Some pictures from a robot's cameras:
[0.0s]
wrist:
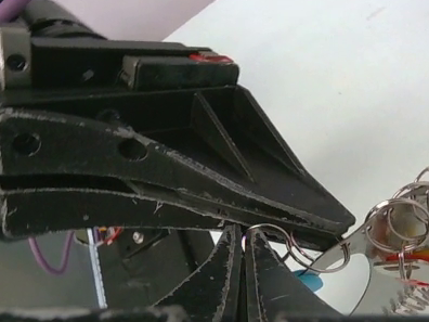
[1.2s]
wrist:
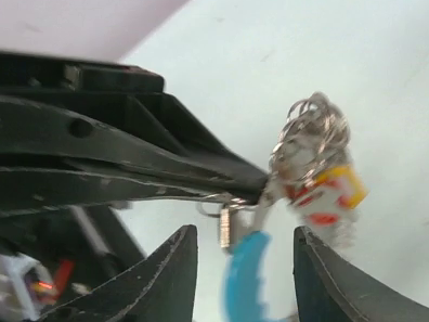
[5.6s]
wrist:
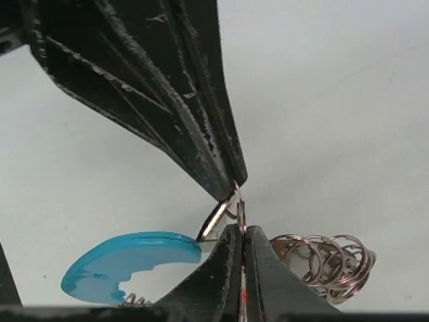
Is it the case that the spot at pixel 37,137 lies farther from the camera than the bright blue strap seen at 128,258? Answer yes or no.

Yes

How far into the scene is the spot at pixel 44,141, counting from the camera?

46.0 cm

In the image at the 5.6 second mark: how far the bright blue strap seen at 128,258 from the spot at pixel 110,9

9.7 cm

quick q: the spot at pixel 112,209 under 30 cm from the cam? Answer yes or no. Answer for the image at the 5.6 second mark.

No

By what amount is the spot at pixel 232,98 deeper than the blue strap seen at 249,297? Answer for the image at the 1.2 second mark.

43.1 cm

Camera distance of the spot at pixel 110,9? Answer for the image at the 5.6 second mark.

11.6 cm

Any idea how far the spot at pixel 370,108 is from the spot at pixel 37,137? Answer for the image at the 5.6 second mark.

38.4 cm

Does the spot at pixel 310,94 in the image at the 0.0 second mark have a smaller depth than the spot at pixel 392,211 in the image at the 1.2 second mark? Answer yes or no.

No

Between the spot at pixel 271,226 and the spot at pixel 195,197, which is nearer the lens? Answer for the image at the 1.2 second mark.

The spot at pixel 195,197

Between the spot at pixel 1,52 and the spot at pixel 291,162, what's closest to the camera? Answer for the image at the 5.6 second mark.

The spot at pixel 1,52

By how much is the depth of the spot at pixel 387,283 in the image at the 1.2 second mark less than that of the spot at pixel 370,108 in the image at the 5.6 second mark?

12.2 cm

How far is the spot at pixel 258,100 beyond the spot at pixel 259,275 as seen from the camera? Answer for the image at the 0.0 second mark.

46.4 cm

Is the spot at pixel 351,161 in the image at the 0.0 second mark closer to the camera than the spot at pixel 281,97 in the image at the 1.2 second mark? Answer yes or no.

Yes

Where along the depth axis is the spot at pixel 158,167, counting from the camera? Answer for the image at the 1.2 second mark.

17.8 cm

